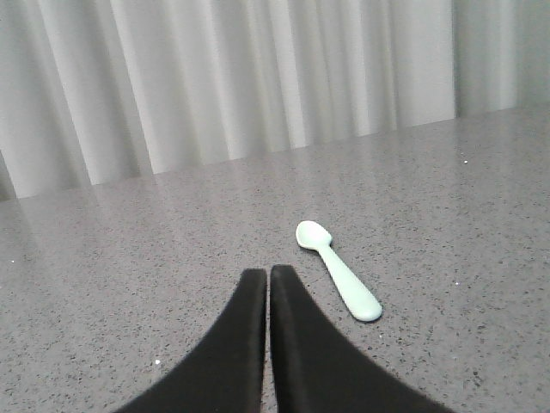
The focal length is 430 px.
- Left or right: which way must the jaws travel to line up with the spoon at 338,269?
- right
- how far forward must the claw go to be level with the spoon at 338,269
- ~0.21 m
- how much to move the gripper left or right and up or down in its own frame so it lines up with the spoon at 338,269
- right: 0.07 m / down: 0.12 m
